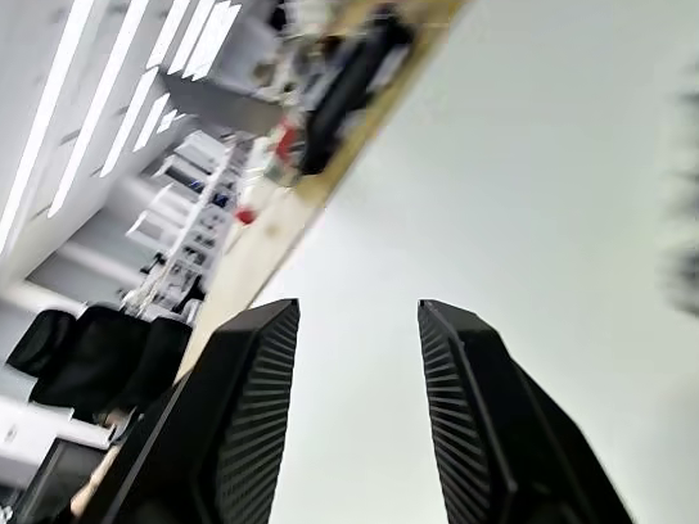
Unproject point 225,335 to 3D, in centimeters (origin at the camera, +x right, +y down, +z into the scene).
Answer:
(-2.2, 1.4, 7.1)

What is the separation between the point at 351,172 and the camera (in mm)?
447

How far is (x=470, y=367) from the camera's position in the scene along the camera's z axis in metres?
0.063

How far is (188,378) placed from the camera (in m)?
0.064

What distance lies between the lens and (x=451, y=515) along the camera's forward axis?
6.9 centimetres

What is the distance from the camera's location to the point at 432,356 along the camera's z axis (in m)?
0.082

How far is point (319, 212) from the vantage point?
1.561 ft

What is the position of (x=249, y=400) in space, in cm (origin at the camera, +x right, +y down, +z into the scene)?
(-1.6, 2.3, 6.3)

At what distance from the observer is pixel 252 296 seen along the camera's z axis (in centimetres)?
56.0

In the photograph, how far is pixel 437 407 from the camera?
7.6 centimetres

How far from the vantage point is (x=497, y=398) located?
0.058 meters

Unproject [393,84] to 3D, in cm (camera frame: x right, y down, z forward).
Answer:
(5.3, -20.8, 47.1)
